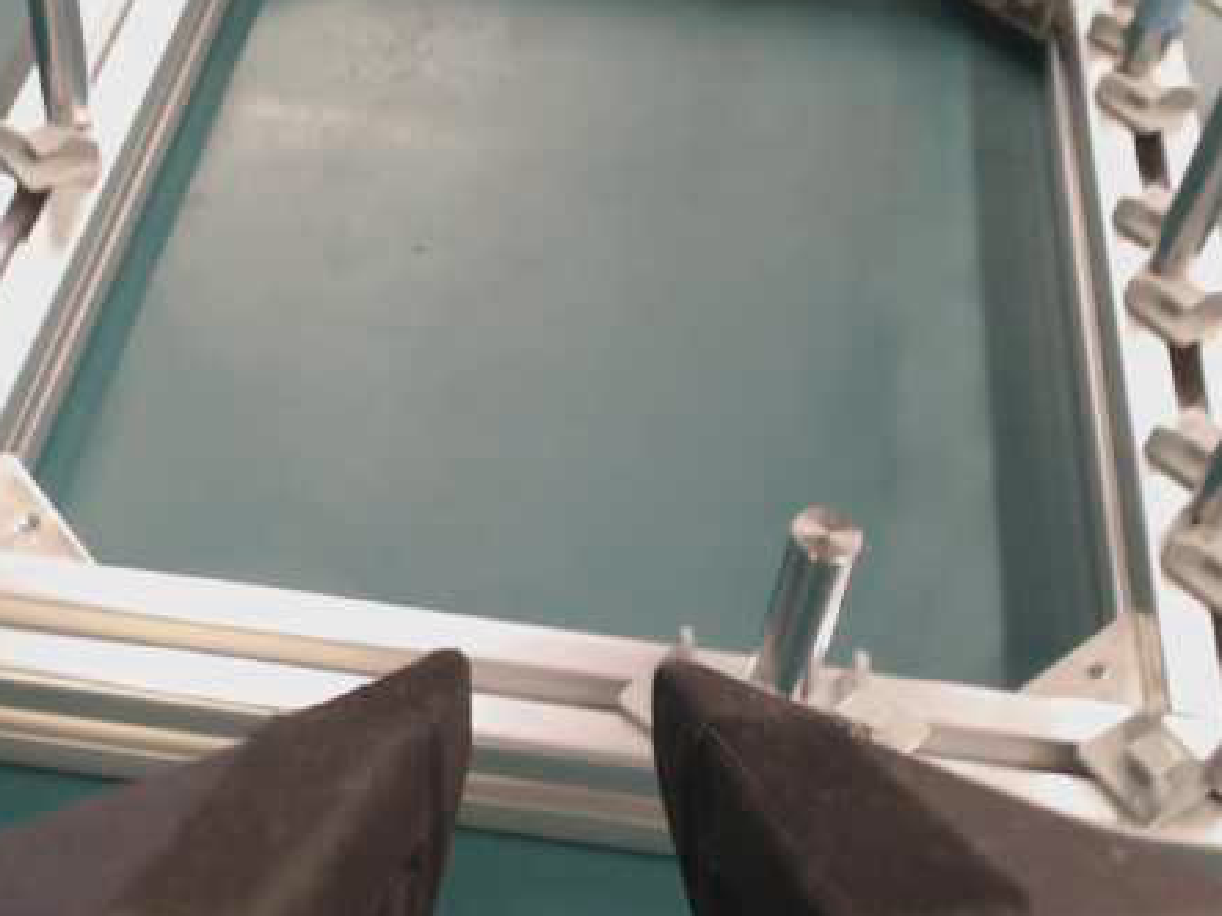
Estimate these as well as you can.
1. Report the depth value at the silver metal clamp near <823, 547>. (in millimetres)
295
